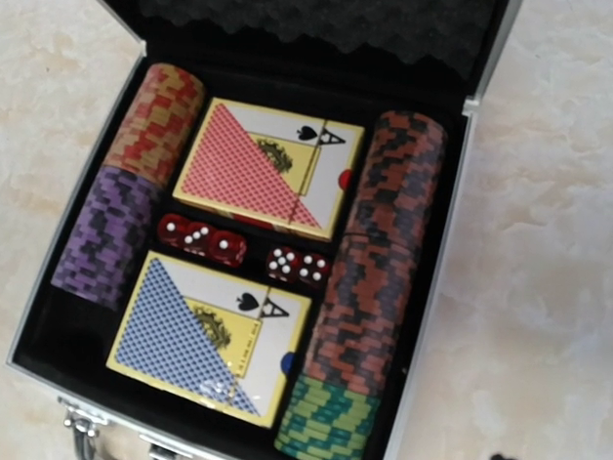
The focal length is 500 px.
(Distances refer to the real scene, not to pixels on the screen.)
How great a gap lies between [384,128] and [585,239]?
131 mm

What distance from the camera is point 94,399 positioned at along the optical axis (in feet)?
0.743

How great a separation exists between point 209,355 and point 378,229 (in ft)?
0.330

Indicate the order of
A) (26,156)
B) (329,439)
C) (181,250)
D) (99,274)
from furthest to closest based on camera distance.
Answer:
(26,156)
(181,250)
(99,274)
(329,439)

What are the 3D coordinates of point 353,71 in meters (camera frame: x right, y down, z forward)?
(0.025, -0.084, 0.259)

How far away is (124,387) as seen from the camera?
232mm

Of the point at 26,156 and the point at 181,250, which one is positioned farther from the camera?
the point at 26,156

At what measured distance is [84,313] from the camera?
0.258m

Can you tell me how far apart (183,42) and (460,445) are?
26.9cm

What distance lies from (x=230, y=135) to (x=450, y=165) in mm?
120

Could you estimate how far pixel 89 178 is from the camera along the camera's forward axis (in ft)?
0.882

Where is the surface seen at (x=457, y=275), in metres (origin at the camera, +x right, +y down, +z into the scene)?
(0.081, 0.025, 0.261)

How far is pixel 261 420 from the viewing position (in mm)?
223

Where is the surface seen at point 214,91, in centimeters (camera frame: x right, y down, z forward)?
(-5.4, -8.1, 28.2)

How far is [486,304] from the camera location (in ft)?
0.834

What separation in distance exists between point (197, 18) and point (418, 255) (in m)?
0.179

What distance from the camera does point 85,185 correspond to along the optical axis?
0.876ft

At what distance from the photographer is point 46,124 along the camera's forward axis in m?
0.323

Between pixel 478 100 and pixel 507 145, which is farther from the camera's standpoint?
pixel 507 145

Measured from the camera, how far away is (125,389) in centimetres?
23.2

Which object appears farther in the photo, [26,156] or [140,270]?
[26,156]

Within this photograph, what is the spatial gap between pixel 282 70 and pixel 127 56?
0.453 feet

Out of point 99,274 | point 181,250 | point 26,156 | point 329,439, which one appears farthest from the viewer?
point 26,156
